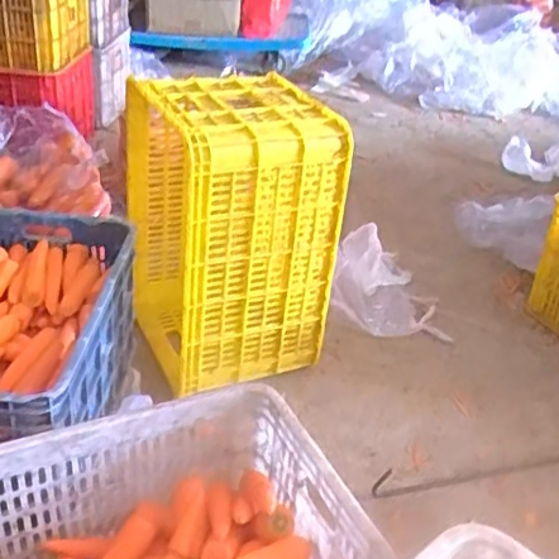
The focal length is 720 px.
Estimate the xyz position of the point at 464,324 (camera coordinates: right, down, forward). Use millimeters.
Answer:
(436, 106, 1701)

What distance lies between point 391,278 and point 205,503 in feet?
3.282

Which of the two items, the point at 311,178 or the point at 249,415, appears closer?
the point at 249,415

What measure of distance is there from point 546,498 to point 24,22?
176.6 centimetres

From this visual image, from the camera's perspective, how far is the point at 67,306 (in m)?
1.238

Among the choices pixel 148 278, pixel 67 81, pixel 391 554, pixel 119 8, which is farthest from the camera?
pixel 119 8

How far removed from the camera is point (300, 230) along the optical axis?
1.320m

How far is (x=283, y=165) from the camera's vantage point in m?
1.213

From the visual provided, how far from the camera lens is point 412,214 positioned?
219.0 centimetres

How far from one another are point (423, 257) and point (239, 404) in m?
1.077

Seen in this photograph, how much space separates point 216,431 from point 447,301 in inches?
36.49

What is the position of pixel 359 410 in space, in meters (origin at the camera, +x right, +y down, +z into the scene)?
(0.155, 0.253, 1.393)

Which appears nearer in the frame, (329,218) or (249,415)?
(249,415)

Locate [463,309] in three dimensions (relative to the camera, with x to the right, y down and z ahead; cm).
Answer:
(44.8, 7.2, 176.1)

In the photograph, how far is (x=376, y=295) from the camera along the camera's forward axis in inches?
69.26

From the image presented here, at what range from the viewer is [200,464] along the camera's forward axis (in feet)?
3.349

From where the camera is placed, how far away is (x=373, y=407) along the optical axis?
1402mm

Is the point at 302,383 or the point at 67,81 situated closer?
the point at 302,383

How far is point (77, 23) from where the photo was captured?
2.335 m

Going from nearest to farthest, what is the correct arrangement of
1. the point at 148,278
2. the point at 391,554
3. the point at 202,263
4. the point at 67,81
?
the point at 391,554
the point at 202,263
the point at 148,278
the point at 67,81

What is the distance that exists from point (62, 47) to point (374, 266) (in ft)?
4.295

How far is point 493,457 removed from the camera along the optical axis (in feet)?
4.460

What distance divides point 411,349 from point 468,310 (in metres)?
0.261
